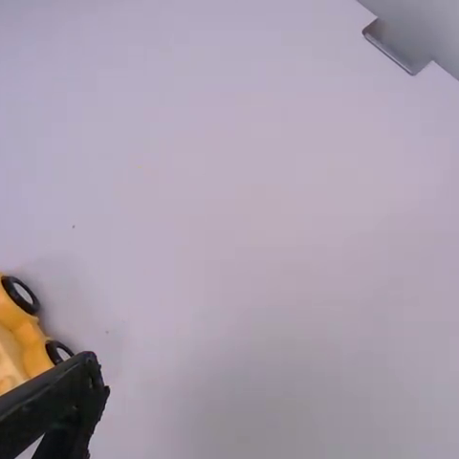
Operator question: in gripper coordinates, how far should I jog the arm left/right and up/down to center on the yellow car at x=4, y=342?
You'd move 5.7 inches left and 2.4 inches down.

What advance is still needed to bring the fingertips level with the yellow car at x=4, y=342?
Around 3.0 inches to go.

